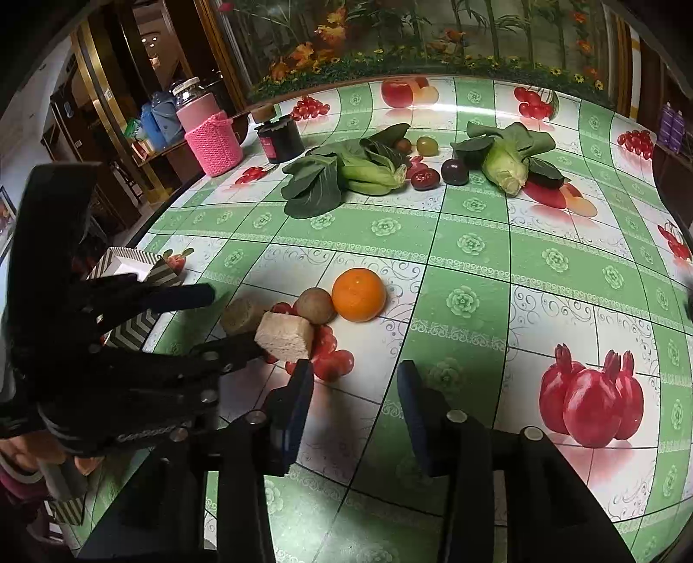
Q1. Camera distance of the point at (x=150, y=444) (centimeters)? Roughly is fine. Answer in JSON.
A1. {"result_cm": 7}

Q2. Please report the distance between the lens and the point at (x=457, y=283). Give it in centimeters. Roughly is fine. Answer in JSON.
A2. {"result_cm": 16}

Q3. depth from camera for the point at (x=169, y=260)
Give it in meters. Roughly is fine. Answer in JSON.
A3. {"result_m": 0.26}

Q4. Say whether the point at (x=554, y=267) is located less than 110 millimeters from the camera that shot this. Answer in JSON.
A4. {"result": false}

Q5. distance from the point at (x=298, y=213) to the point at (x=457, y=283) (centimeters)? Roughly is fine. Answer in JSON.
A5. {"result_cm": 16}

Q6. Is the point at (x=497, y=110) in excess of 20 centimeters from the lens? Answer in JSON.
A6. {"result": true}

